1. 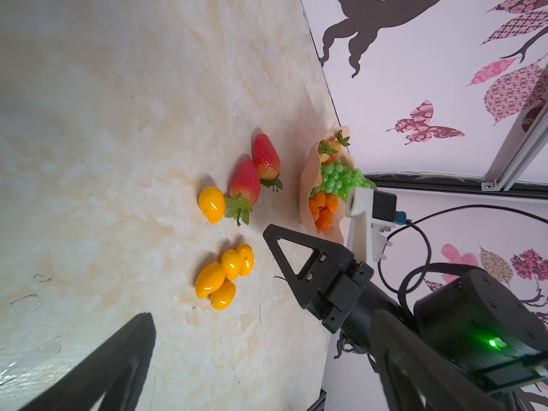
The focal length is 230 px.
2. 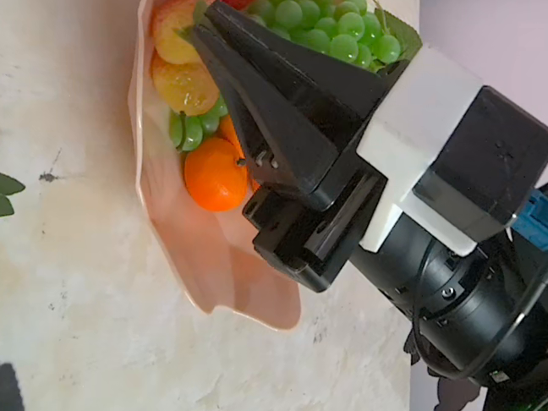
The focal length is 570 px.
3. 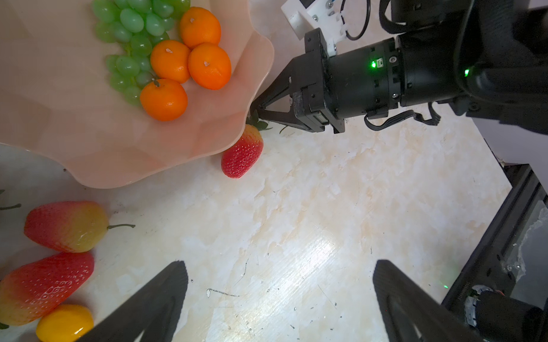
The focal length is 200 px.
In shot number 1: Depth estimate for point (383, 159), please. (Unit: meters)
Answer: 0.873
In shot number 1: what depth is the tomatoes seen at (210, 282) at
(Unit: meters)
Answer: 0.243
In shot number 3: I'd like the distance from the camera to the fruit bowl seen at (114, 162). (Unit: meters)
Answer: 0.161
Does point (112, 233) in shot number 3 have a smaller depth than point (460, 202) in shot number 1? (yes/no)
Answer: Yes.
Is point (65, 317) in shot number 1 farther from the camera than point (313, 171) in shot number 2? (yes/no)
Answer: No.
